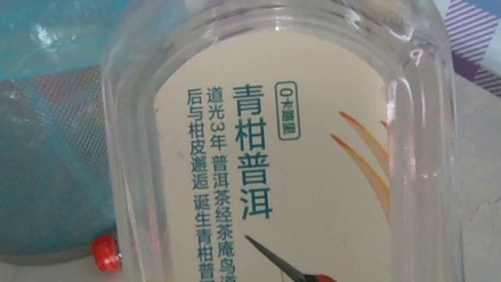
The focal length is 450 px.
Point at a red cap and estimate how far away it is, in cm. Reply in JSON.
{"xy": [106, 254], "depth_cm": 38.2}
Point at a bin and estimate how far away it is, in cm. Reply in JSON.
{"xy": [29, 117], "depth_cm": 28.8}
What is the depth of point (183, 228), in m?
0.06
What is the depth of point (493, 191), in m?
0.52
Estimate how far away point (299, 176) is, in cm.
6.2
